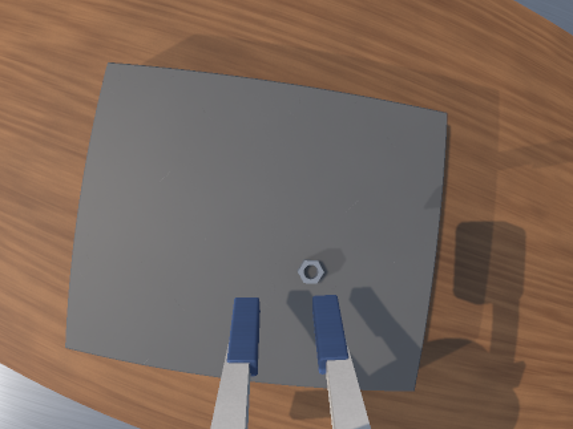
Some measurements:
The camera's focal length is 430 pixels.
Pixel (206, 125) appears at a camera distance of eighteen centimetres.
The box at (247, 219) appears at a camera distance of eighteen centimetres.
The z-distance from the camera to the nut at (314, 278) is eighteen centimetres.
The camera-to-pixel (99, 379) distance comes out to nineteen centimetres.
